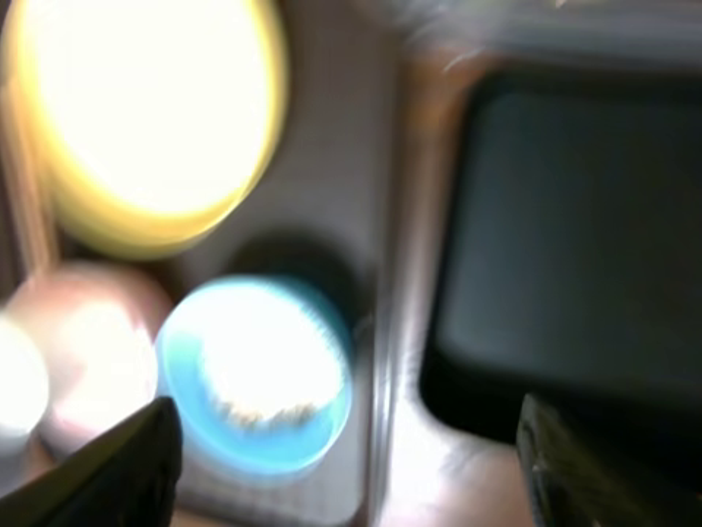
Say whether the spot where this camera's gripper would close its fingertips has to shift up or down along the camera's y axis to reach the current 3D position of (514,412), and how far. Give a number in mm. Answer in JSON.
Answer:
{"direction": "down", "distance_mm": 53}

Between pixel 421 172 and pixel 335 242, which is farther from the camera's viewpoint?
pixel 335 242

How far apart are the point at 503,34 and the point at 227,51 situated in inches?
5.85

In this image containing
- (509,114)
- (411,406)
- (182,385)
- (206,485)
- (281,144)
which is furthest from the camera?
(206,485)

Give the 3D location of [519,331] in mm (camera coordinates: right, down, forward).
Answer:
(95, 38, 269)

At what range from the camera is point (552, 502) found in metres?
0.083

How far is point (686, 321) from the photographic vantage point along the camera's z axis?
0.244 m

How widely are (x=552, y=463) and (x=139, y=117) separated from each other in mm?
289

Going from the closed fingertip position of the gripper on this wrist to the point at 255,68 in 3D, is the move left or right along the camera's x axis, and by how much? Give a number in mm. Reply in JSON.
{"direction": "left", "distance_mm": 52}

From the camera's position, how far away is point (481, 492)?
0.999 feet

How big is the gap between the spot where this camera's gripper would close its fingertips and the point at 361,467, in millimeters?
248

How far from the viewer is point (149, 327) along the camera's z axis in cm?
32.1

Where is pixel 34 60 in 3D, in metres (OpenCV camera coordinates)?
(-0.198, -0.127, 0.289)

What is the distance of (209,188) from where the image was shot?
0.949 ft

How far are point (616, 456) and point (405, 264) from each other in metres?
0.210

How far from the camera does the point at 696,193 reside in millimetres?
229

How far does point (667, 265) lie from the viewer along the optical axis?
240mm

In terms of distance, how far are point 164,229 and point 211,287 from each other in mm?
49

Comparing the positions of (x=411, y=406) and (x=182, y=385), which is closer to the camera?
(x=411, y=406)

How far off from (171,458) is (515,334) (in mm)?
221

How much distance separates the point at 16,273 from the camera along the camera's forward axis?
356 mm

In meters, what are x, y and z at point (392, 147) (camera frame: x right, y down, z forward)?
(0.023, -0.064, 0.261)

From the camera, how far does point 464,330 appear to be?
0.277 m

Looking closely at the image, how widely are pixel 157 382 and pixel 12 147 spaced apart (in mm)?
195

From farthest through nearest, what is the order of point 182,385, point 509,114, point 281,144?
point 182,385
point 281,144
point 509,114

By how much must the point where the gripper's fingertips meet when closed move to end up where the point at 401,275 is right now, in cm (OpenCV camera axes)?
(3.2, -2.7, 18.4)

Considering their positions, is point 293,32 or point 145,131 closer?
point 293,32
